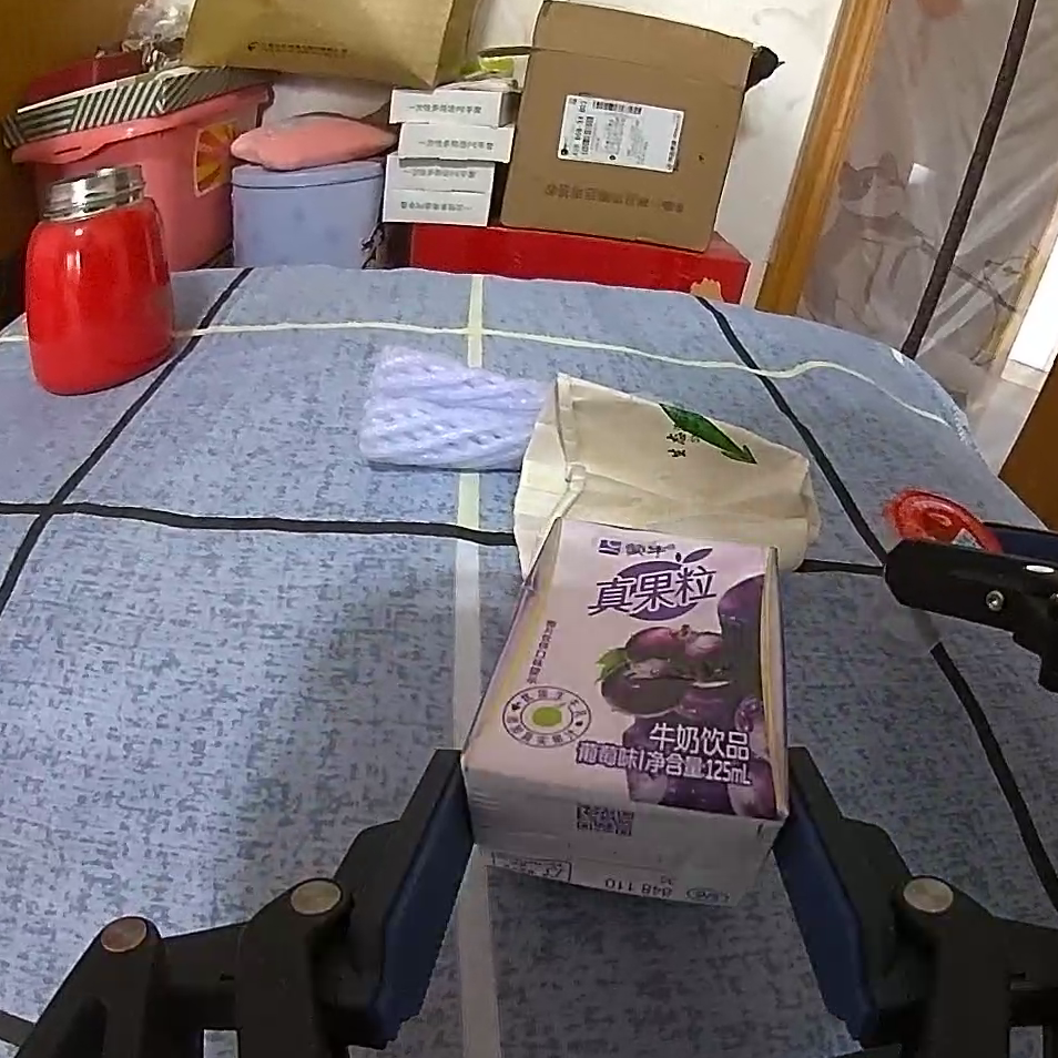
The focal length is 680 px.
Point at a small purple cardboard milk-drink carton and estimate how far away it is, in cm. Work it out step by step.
Position in the image: (629, 732)
Endpoints: (486, 691), (783, 732)
Size in pixels = √((783 - 486)² + (732 - 691)²) = 300 px
Physical size ≈ 5.0 cm
Depth = focal length × physical size / size in pixels = 680 × 5.0 / 300 = 11.3 cm
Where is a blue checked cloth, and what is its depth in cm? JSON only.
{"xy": [87, 662], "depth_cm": 14.3}
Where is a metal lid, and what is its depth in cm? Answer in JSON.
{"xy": [111, 186], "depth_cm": 20.9}
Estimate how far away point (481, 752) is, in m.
0.103
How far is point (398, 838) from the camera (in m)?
0.090
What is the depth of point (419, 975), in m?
0.078
